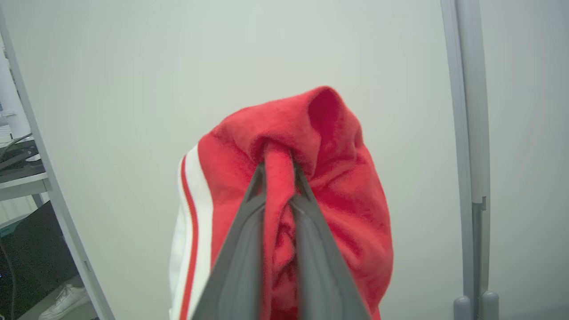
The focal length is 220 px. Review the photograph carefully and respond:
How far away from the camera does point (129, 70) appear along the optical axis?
1.579ft

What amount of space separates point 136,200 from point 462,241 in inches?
30.99

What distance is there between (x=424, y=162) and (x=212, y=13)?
54.7 centimetres

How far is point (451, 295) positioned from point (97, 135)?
0.949 m

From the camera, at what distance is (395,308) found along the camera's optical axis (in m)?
0.528

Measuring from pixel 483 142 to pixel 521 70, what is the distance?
0.155 metres

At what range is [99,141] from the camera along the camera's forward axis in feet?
1.710

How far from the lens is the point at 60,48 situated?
0.482 m

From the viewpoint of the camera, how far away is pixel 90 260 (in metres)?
0.601

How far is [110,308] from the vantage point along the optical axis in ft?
2.078

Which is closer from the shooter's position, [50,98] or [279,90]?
[279,90]

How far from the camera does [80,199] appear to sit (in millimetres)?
559

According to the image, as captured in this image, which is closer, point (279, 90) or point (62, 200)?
point (279, 90)

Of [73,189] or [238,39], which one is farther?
[73,189]

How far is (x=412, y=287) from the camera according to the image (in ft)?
1.681

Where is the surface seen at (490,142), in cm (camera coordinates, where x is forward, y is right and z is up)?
(43.2, 43.0, 3.1)

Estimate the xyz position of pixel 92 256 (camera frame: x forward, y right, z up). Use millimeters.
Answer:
(597, -545, -285)

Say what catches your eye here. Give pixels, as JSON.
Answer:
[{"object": "garment", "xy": [337, 178]}]
